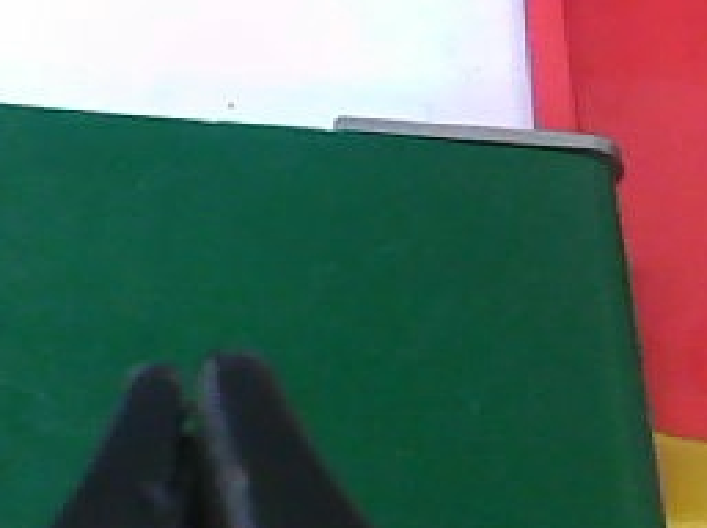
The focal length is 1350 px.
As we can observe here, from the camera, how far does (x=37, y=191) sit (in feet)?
1.133

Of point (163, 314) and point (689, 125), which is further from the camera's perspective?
point (689, 125)

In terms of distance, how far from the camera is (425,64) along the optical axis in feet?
1.559

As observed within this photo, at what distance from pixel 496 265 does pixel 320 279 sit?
0.150 feet

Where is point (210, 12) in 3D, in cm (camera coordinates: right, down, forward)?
(-5.0, -8.9, 47.4)

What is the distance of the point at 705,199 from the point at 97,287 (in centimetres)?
21.9

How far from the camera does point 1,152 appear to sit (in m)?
0.349

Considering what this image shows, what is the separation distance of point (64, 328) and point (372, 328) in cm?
7.6

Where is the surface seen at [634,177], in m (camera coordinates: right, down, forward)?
(0.092, -0.029, 0.461)

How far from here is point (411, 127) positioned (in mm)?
374

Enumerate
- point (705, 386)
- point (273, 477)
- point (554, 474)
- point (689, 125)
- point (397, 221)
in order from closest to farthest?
point (273, 477), point (554, 474), point (397, 221), point (705, 386), point (689, 125)

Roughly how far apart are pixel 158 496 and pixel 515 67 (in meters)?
0.405

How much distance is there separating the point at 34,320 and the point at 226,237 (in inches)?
2.11

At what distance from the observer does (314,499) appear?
0.299ft

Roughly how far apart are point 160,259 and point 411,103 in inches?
5.98

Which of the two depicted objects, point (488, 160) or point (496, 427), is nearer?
point (496, 427)

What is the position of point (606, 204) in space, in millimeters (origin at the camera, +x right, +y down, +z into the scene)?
(66, -16, 371)

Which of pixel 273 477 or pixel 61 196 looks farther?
pixel 61 196

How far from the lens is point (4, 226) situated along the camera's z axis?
339 millimetres

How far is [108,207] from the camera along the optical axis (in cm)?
34.6

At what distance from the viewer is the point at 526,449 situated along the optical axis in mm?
332

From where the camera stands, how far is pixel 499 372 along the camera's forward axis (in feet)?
1.118

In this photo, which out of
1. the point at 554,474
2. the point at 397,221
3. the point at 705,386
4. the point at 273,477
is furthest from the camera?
the point at 705,386
